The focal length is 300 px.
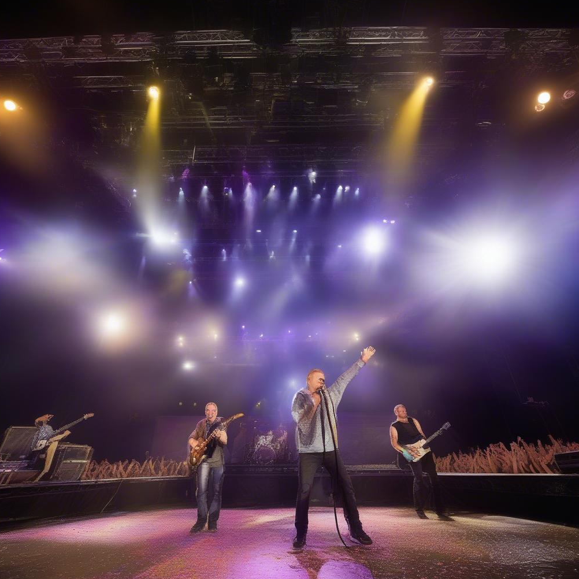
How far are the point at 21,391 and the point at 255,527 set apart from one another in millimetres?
9012

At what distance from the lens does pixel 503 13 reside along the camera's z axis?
574cm

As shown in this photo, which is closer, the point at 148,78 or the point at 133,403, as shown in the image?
the point at 148,78

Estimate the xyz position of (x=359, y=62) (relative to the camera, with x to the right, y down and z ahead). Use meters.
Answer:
(1.58, -5.14, 6.85)

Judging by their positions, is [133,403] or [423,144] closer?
[423,144]

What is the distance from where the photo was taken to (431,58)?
6613 mm

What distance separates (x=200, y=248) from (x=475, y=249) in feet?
30.6

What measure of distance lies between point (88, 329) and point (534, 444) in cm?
1377

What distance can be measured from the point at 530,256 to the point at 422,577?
9002 millimetres

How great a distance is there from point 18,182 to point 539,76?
12.8 meters

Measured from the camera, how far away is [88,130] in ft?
26.5

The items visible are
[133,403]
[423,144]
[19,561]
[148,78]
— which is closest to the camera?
[19,561]

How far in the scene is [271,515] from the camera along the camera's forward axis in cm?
564

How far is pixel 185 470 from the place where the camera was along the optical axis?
8744 mm

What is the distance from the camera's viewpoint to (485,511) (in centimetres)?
548

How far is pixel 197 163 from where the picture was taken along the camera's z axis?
29.7ft

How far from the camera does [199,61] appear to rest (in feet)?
22.0

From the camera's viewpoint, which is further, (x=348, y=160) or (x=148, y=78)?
(x=348, y=160)

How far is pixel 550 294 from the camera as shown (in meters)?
8.19

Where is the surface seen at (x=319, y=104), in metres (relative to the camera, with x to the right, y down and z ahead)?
(0.75, -4.69, 7.63)

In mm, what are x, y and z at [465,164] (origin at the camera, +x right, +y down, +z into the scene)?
(4793, -3407, 8243)

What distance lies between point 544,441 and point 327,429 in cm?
813

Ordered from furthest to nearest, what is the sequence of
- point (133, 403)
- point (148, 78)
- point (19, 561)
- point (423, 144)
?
point (133, 403), point (423, 144), point (148, 78), point (19, 561)
